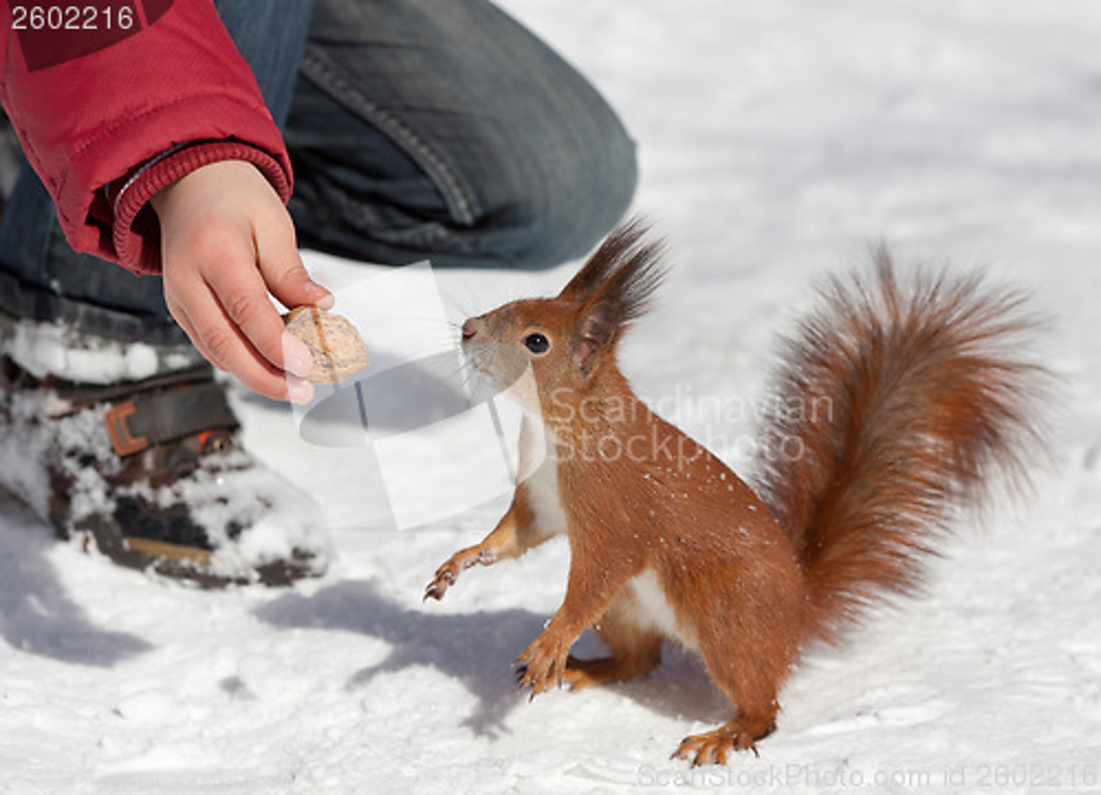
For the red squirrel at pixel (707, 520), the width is 25.7 centimetres.
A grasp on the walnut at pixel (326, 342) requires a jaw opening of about 3.0 centimetres.
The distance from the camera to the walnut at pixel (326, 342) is 89.5 centimetres.
